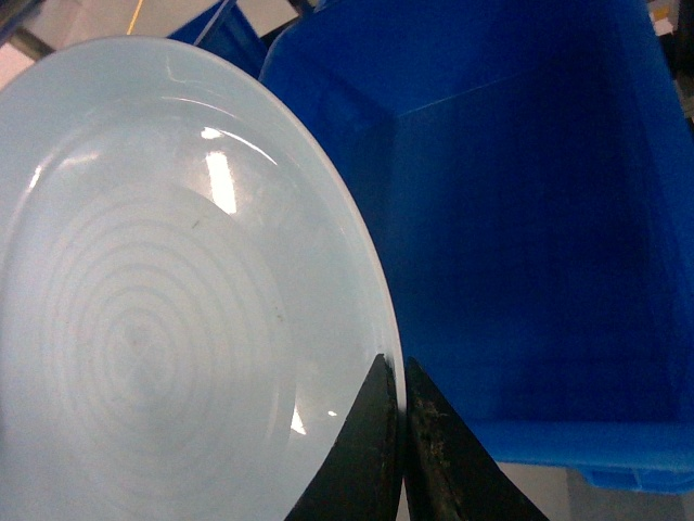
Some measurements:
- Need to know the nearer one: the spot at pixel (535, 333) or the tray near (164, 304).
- The tray near (164, 304).
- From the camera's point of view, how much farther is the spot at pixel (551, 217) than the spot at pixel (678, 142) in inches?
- 7.9 inches.
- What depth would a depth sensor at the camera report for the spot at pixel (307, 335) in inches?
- 4.4 inches.
